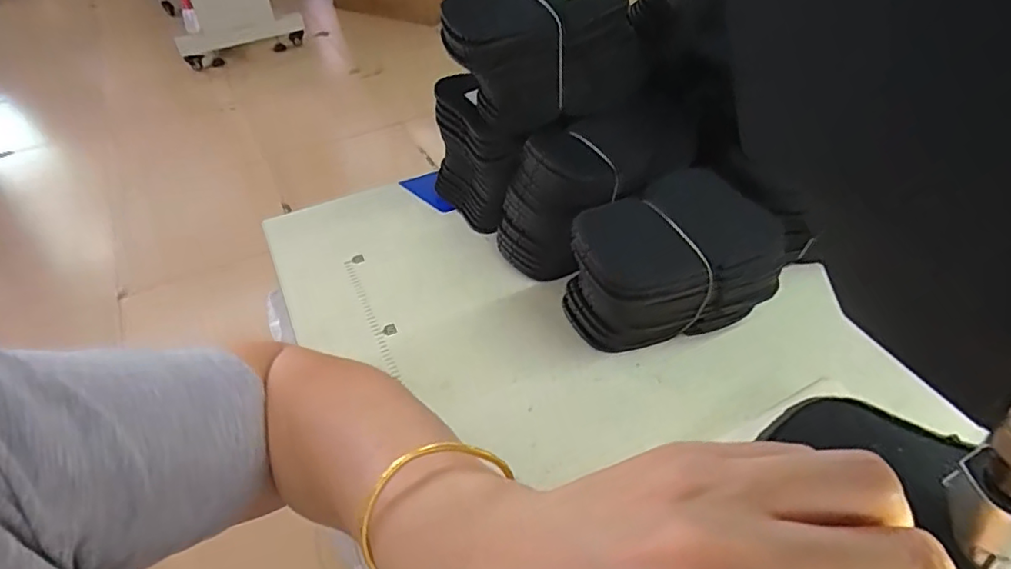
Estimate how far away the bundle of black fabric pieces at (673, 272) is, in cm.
45.4
